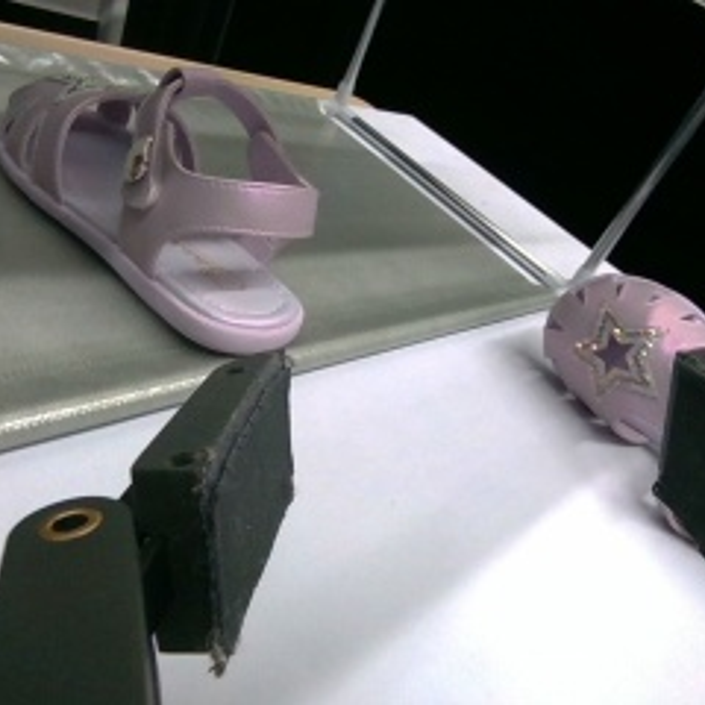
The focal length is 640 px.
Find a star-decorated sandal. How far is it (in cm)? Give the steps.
Location: (624, 324)
Edges: (585, 402), (676, 294)
Size in pixels = √((676 - 585)² + (402 - 294)²) = 141 px
Physical size ≈ 6.8 cm
Depth = focal length · physical size / size in pixels = 640 · 6.8 / 141 = 30.9 cm
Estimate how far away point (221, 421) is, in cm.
7.8
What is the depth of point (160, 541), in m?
0.068
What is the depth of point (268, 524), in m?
0.090
